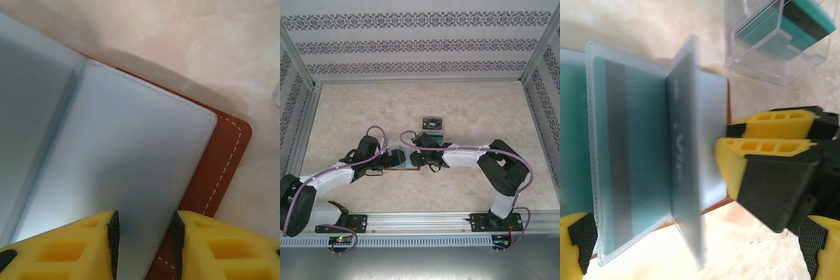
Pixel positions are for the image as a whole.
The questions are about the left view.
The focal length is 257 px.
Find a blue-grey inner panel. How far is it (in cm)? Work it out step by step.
Position in the image: (126, 157)
Opposite edges: (51, 151), (177, 205)
Apparent size = √((177 - 51)² + (205 - 151)²) = 137 px
True size ≈ 5.3 cm
Distance from the camera = focal length × true size / apparent size = 257 × 5.3 / 137 = 9.9 cm
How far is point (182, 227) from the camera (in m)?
0.079
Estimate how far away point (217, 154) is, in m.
0.095
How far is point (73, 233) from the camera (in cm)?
7.3
